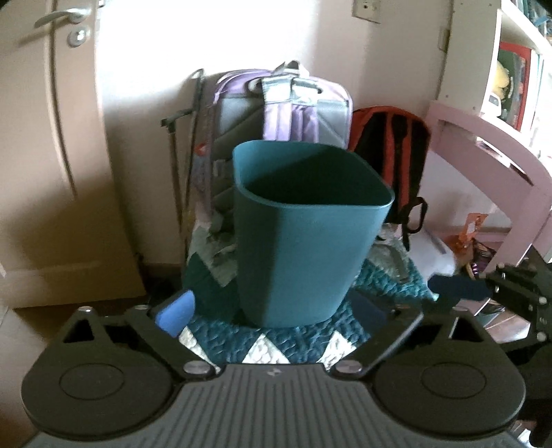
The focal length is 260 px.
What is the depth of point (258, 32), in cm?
50.6
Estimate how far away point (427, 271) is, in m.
0.760
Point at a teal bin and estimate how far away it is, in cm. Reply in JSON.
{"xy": [311, 206], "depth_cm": 28.3}
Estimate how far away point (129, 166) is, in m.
0.686
